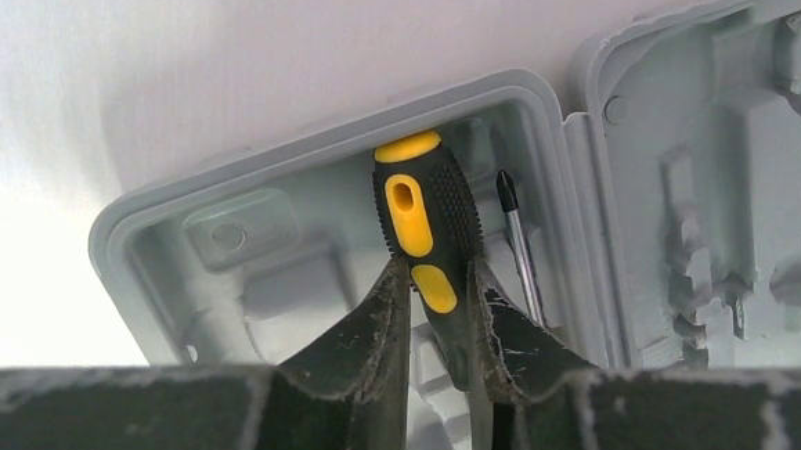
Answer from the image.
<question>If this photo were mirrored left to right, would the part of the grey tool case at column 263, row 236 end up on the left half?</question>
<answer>No.</answer>
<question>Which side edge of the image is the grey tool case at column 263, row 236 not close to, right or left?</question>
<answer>Right.</answer>
